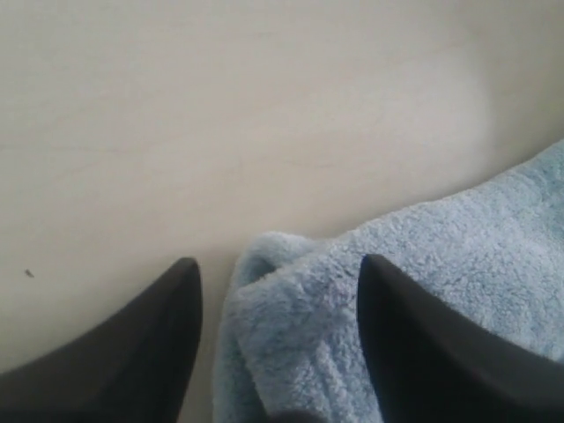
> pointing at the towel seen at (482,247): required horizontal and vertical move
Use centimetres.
6.7cm to the right and 0.1cm up should do it.
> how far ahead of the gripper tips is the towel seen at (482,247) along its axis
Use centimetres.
Looks like 3.3cm.
